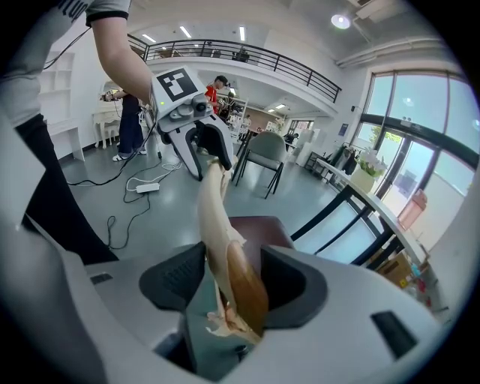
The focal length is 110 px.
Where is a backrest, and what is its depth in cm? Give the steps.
Location: (268, 144)
Edge pixels: (252, 138), (286, 151)
Apparent size = √((286 − 252)² + (151 − 138)²) = 36 px
True size ≈ 40.5 cm
Depth = focal length × true size / apparent size = 110 × 40.5 / 36 = 123.8 cm
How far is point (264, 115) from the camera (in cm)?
490.0
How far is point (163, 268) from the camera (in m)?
0.050
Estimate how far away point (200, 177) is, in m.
0.173
